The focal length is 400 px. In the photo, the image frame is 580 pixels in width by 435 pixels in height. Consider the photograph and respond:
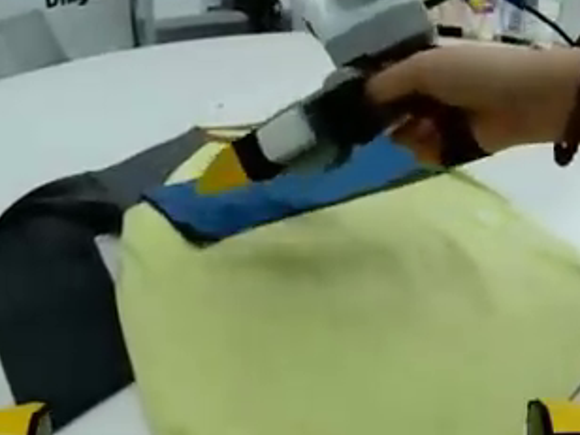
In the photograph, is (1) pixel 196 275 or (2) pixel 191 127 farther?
(2) pixel 191 127

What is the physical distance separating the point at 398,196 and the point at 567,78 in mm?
211

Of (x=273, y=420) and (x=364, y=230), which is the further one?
(x=364, y=230)

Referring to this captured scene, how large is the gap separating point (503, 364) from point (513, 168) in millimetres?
308

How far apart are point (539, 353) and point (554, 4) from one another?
5185mm

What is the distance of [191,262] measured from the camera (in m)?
0.27

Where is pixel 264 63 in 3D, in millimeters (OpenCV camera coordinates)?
(-53, -319, 783)

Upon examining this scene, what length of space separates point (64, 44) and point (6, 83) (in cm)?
166.8

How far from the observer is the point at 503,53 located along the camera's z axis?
175 mm

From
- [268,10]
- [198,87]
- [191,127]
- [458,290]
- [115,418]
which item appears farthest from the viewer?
[268,10]

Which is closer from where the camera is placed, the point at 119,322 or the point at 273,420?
the point at 273,420

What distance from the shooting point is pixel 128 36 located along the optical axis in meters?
2.27

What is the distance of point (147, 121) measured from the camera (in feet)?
1.64

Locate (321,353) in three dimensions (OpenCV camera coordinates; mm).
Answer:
(17, 76, 215)

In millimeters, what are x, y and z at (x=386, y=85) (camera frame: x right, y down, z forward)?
(53, -73, 209)

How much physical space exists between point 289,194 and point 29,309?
9.04 inches

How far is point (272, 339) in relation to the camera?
8.74 inches

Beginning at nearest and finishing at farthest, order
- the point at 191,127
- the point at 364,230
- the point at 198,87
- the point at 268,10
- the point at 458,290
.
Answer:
the point at 458,290 → the point at 364,230 → the point at 191,127 → the point at 198,87 → the point at 268,10

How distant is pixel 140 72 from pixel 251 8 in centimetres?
161.7

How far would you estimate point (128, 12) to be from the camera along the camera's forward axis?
2189 millimetres

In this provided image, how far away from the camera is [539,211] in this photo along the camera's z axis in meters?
0.36

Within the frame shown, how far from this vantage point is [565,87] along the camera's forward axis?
0.16 m

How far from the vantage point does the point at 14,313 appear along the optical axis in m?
0.22
